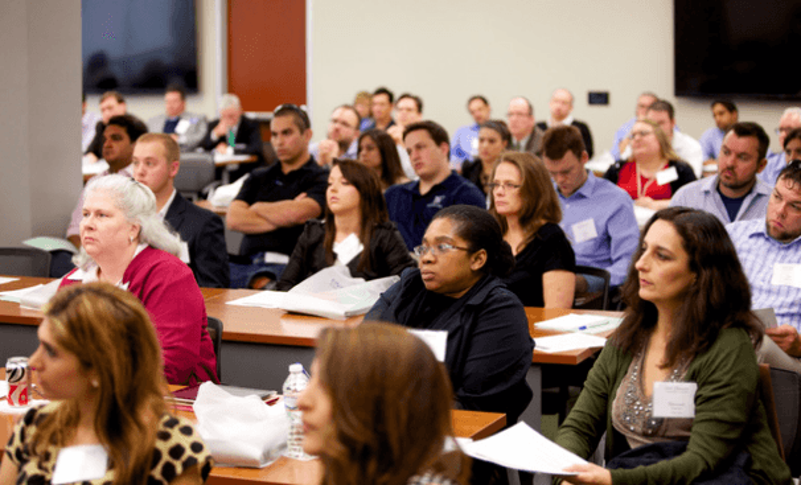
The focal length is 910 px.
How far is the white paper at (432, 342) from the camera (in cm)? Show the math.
Edges: (410, 332), (447, 332)
Actual size ≈ 11.2 cm
Size in pixels = 447 − 410 = 37 px
Depth = focal length × actual size / size in pixels = 910 × 11.2 / 37 = 275.5 cm
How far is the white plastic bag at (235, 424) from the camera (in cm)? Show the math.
Edges: (197, 424), (289, 424)
Actual size ≈ 22.5 cm
Size in pixels = 289 − 197 = 92 px
Depth = focal length × actual size / size in pixels = 910 × 22.5 / 92 = 222.6 cm
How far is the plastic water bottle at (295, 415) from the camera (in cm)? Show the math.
Edges: (295, 362), (300, 460)
Actual size ≈ 27.0 cm
Size in pixels = √((300 − 295)² + (460 − 362)²) = 98 px
Depth = focal length × actual size / size in pixels = 910 × 27.0 / 98 = 250.7 cm
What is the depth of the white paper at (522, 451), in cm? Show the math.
Edges: (457, 440), (576, 474)
Actual size ≈ 30.8 cm
Size in pixels = √((576 − 457)² + (474 − 440)²) = 124 px
Depth = focal length × actual size / size in pixels = 910 × 30.8 / 124 = 226.0 cm
